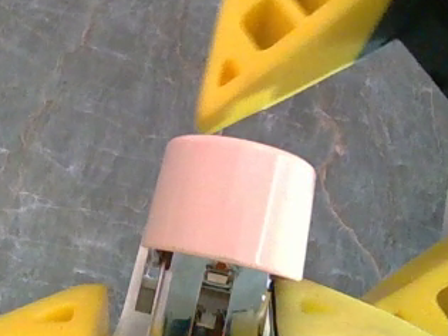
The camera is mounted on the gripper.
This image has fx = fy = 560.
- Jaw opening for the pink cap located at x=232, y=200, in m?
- 0.021 m.
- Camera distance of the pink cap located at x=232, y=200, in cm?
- 7.0 cm.
